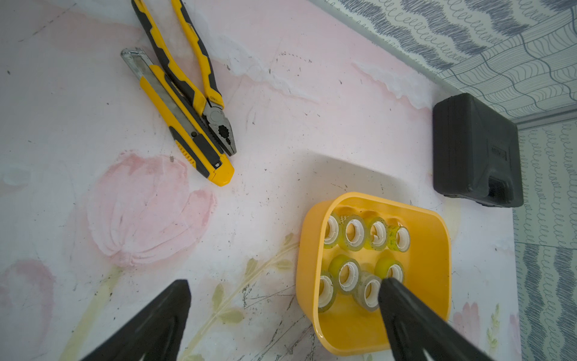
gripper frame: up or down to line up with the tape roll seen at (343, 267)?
The gripper should go down.
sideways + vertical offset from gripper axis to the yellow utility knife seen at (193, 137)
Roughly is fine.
Left by 4 inches, then up by 1 inch.
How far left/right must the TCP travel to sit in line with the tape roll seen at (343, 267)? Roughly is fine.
Right by 3 inches.
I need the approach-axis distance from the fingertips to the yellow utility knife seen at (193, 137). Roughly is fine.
6 inches.
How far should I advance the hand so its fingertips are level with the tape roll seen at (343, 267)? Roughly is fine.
6 inches.
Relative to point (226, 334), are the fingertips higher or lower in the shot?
In the shot, the fingertips appear higher than point (226, 334).
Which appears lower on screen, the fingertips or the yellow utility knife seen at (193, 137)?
The fingertips are lower in the shot.
